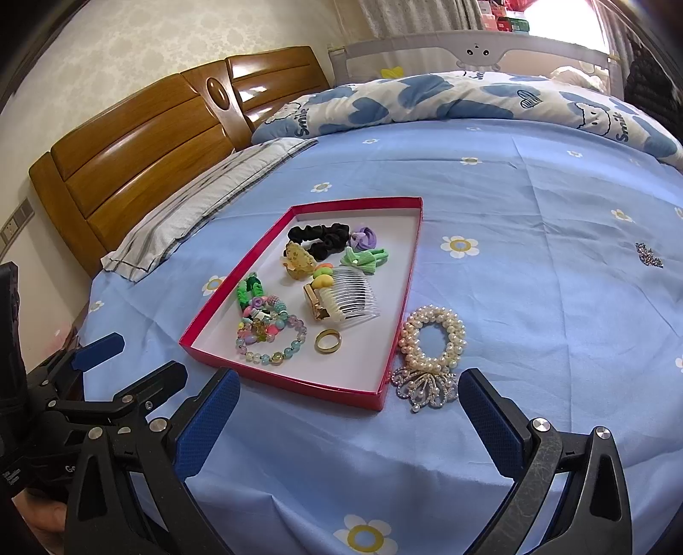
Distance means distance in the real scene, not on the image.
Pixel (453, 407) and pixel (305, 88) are 175.5 centimeters apart.
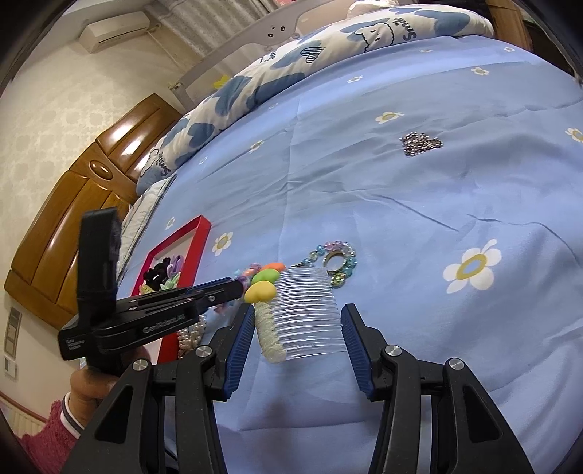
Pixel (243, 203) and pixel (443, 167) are 30.6 centimeters apart.
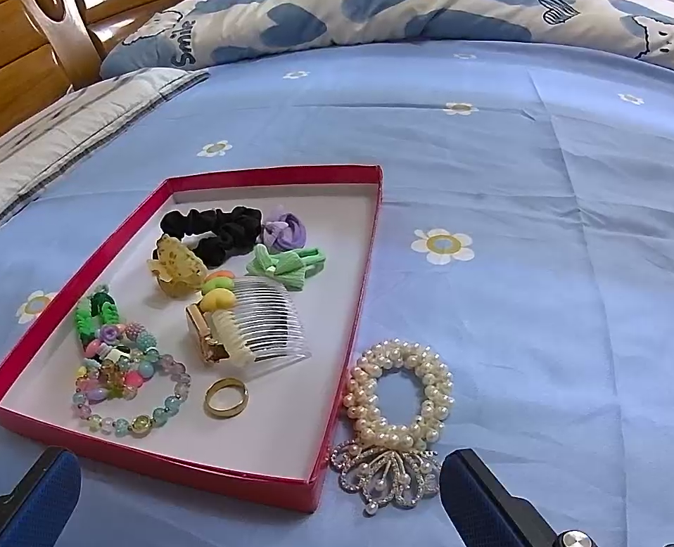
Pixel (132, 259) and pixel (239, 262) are 10.2 centimeters apart.
